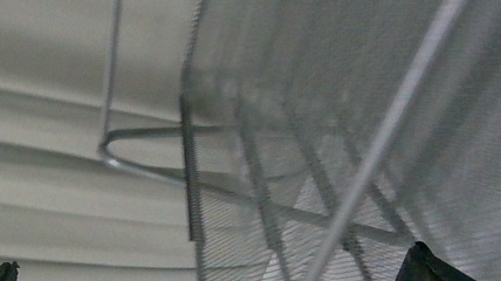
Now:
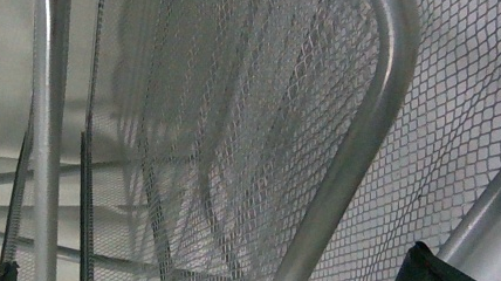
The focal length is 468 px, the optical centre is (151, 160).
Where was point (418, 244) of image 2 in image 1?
on the gripper
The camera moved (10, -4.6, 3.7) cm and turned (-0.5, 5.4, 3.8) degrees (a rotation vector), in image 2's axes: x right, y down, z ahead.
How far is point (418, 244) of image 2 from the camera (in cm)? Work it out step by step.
Same point in image 1: it moves with the camera, so can't triangulate
Estimated depth ≈ 9.8 cm
